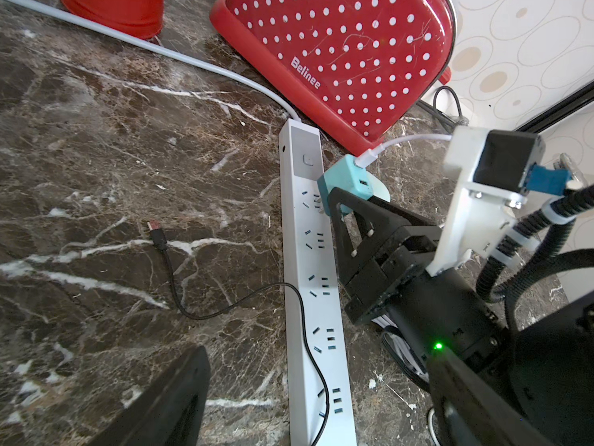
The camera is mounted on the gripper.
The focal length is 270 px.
fingertip-to-long white power strip distance: 16.9 centimetres
